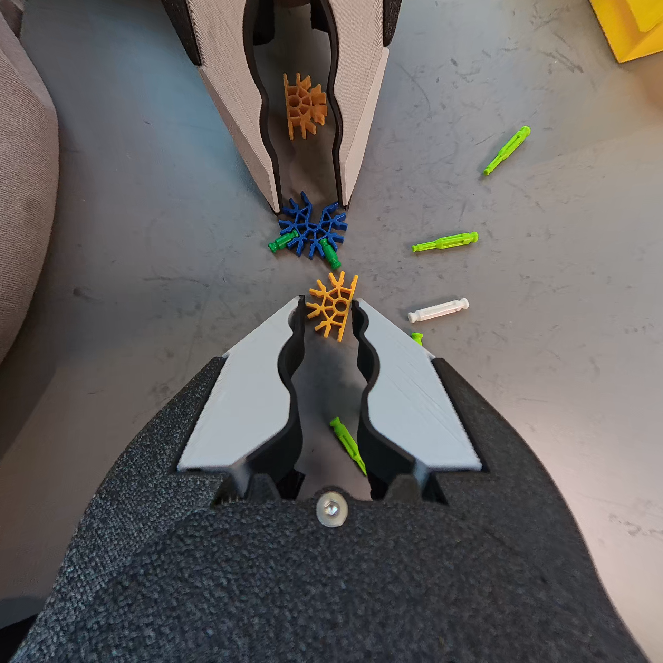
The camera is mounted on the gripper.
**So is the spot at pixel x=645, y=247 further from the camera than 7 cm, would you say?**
yep

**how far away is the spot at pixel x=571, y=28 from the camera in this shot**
17.6 cm

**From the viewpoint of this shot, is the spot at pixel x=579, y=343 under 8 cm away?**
nope

